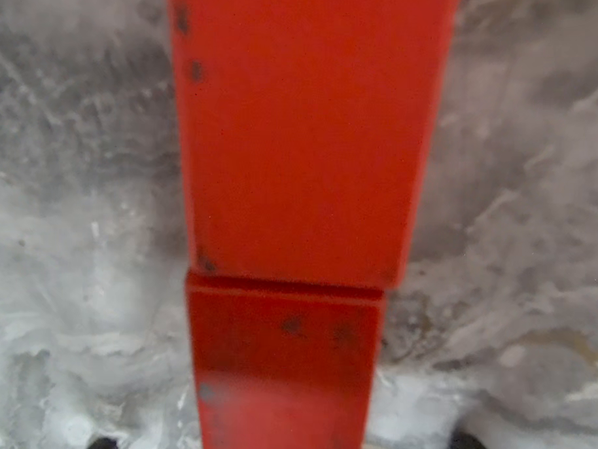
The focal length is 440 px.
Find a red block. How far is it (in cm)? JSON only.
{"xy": [284, 343], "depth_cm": 6.4}
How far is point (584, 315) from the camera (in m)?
0.077
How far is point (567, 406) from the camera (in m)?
0.088
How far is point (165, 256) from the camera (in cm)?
7.8
